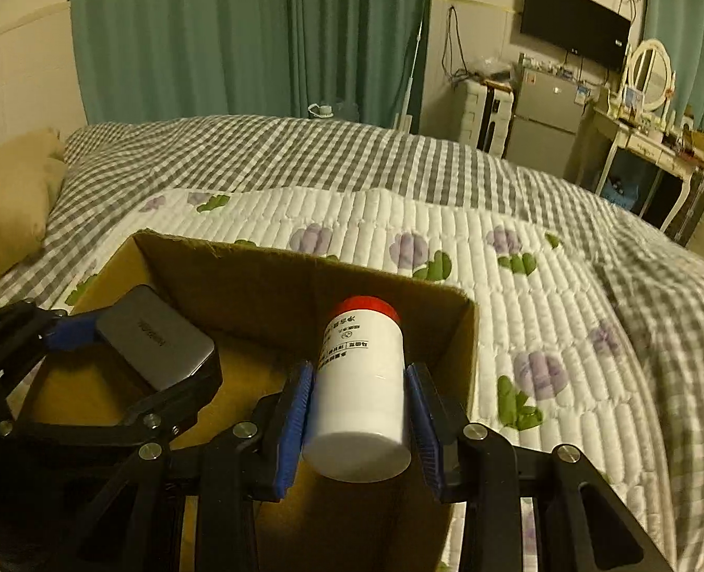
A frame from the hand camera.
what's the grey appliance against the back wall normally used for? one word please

cooling

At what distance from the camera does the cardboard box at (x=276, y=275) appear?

17.8 cm.

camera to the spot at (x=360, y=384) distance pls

9.9 cm.

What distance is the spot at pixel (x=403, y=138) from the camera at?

47.0 cm.

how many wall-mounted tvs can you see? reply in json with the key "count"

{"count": 1}

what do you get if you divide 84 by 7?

it's 12

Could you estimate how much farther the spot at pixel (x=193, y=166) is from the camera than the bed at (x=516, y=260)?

12.2 cm.

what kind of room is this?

it looks like a bedroom with a big bed in it.

